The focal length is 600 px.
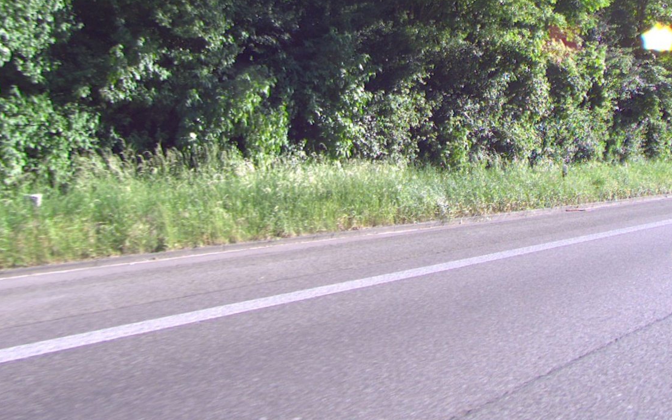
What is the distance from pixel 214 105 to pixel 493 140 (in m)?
12.3

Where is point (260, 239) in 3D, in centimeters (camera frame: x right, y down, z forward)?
(-122, 45, 969)

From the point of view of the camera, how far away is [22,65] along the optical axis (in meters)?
10.0

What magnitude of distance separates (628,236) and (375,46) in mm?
8607

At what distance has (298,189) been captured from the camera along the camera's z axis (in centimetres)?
1068

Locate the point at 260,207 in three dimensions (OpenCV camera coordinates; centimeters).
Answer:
(-127, -3, 1007)

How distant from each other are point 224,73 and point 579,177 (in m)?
11.7

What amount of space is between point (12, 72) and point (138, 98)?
231 cm

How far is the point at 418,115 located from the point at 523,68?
640 centimetres

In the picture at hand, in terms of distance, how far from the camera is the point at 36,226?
7564mm

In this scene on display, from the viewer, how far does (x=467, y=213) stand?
1386 centimetres

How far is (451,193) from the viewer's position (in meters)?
14.0

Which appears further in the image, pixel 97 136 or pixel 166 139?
pixel 166 139

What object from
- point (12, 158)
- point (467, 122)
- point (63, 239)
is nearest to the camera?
point (63, 239)

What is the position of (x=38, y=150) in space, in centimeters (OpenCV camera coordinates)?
(-527, -100, 1029)

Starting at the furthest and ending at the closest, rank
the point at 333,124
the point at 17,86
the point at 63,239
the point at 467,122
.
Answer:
the point at 467,122 → the point at 333,124 → the point at 17,86 → the point at 63,239

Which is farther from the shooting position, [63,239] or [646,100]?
[646,100]

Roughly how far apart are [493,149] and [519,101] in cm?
256

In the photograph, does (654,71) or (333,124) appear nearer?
(333,124)

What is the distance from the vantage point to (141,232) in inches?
329

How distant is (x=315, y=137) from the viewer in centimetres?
1539

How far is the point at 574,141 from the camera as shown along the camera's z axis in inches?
986

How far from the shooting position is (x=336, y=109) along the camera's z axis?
15090 millimetres
